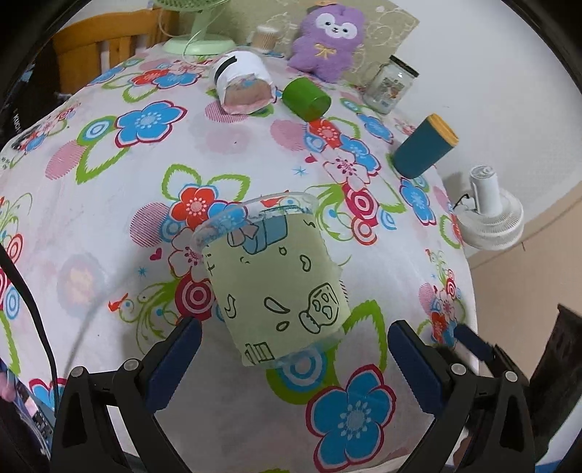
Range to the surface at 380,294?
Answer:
~7.4 in
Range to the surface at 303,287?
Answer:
~3.6 in
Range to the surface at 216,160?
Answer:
~7.3 in
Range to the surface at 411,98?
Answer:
~17.8 in
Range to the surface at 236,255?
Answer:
~3.6 in
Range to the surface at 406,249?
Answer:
~9.0 in
